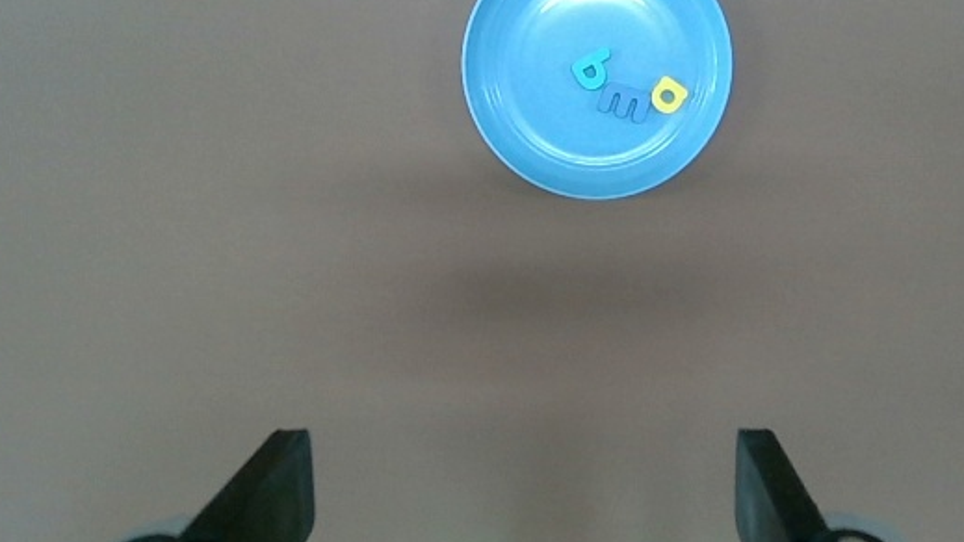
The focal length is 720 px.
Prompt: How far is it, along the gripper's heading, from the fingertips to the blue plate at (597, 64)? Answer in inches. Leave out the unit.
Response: 15.2

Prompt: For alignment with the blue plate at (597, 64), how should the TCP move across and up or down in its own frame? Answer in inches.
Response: 1.1 to the right, 4.4 up

